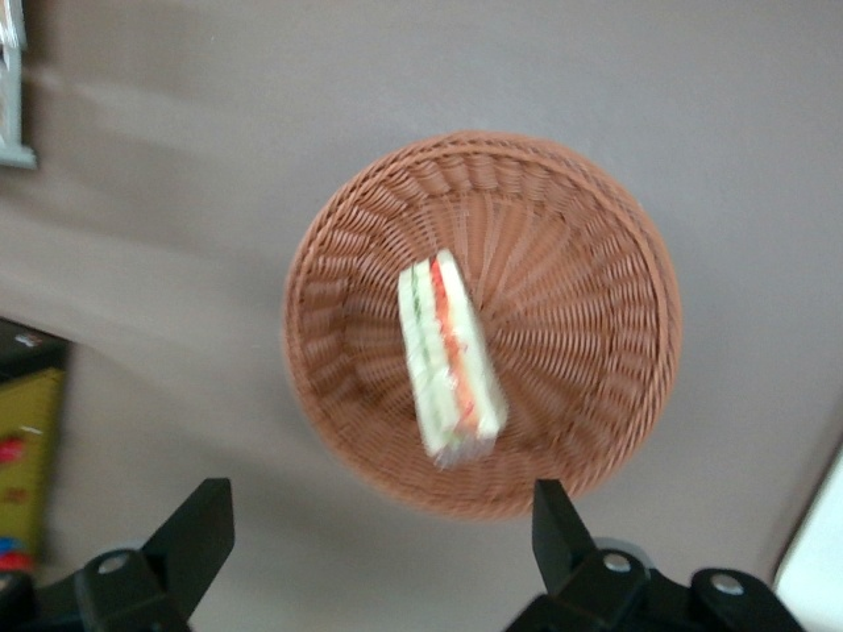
Prompt: Sideways distance, fingertips to the basket at column 581, row 265?
Response: right by 13.6 centimeters

Prompt: In 3D, how far are the fingertips from the sandwich at column 451, row 361?
Response: approximately 17.7 centimeters

Prompt: camera to the basket at column 581, row 265 distance pls
Response: approximately 40.0 centimeters

Prompt: image from the wrist: is it up or down to get on the basket at column 581, row 265
Response: up

